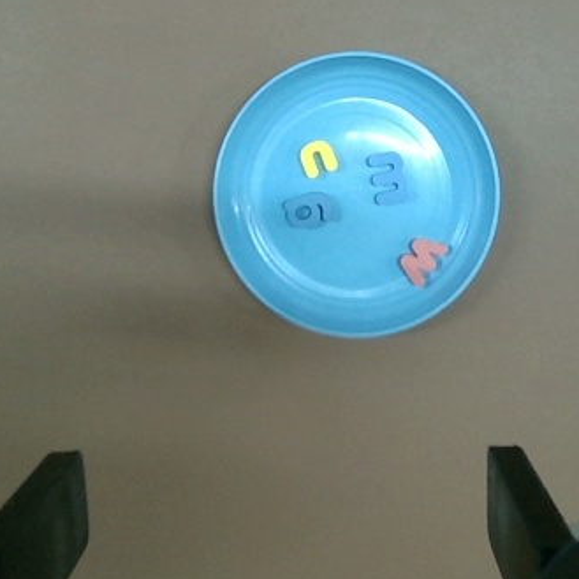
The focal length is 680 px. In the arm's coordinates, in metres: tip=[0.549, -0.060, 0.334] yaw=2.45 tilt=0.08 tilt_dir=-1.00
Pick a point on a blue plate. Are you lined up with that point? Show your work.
Blue plate: at (310, 280)
Where the gripper would land: (346, 248)
Offset right in the picture ≈ -0.026 m
Offset up in the picture ≈ -0.023 m
Picture right, in the arm's axes = (cos(yaw), sin(yaw)) = (cos(2.45), sin(2.45)) = (-0.770, 0.638)
Picture up, in the arm's axes = (-sin(yaw), cos(yaw)) = (-0.638, -0.770)
Move = offset right * picture right + offset up * picture up = -0.026 * (-0.770, 0.638) + (-0.023) * (-0.638, -0.770) = (0.035, 0.001) m
Goal = tip + move = (0.549, -0.060) + (0.035, 0.001) = (0.584, -0.059) m
Length of the move = sqrt(0.035^2 + 0.001^2) = 0.035 m
Lined up (within 0.02 m)? 0.035 >= 0.02, so no
